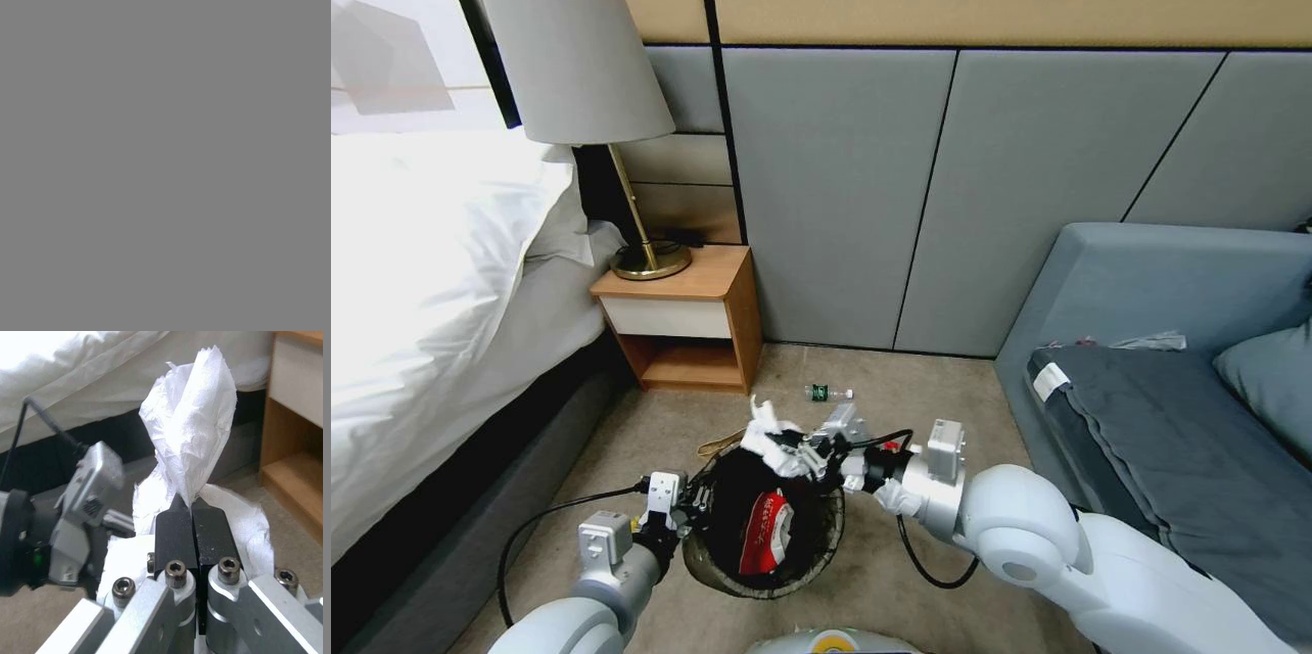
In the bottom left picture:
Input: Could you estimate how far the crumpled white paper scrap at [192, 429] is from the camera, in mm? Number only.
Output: 144
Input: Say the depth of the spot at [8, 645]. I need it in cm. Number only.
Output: 70.4
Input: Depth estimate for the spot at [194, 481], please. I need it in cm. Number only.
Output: 14.3
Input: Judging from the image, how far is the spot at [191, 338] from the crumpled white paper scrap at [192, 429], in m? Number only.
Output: 0.599
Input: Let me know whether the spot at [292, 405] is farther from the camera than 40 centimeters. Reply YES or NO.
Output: YES
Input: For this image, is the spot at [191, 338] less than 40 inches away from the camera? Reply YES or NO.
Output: YES
